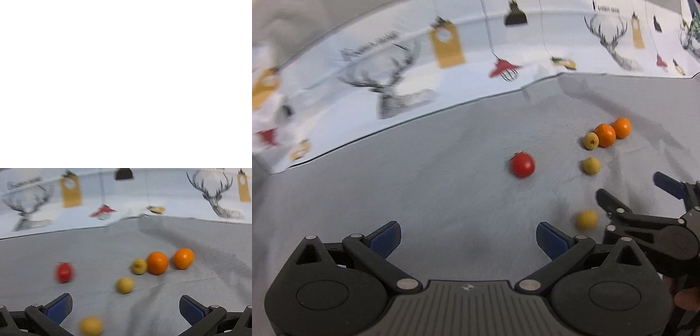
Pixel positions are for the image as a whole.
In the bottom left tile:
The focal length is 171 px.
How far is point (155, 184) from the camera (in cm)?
47.6
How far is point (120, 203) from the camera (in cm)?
47.5
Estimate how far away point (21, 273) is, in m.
0.27
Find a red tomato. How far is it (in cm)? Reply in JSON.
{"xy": [64, 272], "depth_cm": 25.4}
